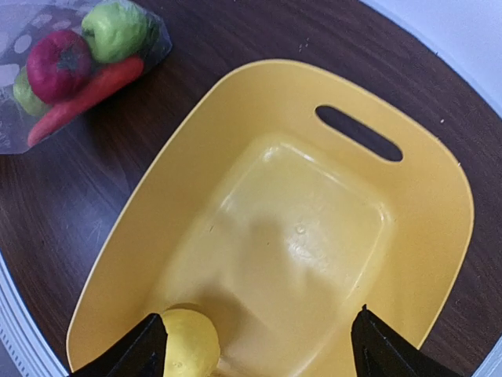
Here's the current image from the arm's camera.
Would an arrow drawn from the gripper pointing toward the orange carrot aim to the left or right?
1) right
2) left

2

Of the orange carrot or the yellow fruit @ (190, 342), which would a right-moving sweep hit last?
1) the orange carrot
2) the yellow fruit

2

